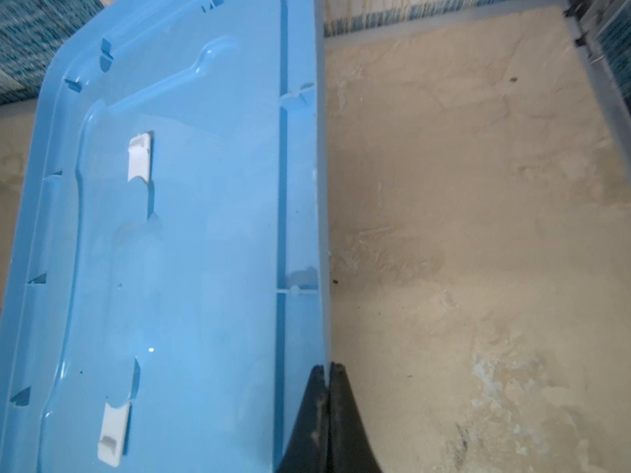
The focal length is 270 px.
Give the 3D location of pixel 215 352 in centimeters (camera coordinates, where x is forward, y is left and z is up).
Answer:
(12.0, 4.4, -4.8)

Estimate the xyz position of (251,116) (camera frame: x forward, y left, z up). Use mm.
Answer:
(131, 31, 55)

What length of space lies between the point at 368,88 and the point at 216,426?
23.3cm

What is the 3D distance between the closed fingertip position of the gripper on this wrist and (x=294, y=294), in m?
0.032

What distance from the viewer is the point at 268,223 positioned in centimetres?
11.5

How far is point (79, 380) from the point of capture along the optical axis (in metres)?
0.163

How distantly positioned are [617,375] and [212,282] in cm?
23.6

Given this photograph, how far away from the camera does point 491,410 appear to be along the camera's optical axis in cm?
15.8

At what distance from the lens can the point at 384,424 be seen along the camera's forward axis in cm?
16.6

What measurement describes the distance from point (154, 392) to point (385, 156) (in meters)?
0.198

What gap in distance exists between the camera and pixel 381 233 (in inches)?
7.54

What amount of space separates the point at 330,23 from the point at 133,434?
31.8 cm

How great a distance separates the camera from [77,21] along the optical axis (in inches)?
9.41

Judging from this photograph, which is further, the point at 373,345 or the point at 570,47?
the point at 570,47

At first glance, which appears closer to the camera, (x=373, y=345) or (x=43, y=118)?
(x=373, y=345)

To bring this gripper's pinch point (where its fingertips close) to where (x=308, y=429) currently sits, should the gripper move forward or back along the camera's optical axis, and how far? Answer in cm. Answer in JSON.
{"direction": "back", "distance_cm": 2.8}

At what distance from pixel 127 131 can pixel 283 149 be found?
0.132m

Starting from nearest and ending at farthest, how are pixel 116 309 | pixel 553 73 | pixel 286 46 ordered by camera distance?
pixel 286 46, pixel 116 309, pixel 553 73

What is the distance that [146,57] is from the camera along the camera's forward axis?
18.4 cm

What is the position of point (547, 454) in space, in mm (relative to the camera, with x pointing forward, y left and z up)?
(149, -134, -118)

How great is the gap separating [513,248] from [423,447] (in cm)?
13.3

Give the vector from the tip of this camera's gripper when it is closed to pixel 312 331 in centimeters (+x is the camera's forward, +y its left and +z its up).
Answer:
(0.5, 0.4, 1.6)

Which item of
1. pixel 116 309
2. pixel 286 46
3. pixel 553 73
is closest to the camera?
pixel 286 46

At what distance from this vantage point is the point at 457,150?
19.6 cm

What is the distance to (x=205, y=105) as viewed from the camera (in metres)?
0.150

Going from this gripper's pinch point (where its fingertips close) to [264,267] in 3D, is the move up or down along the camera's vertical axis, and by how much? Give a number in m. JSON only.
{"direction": "up", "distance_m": 0.037}
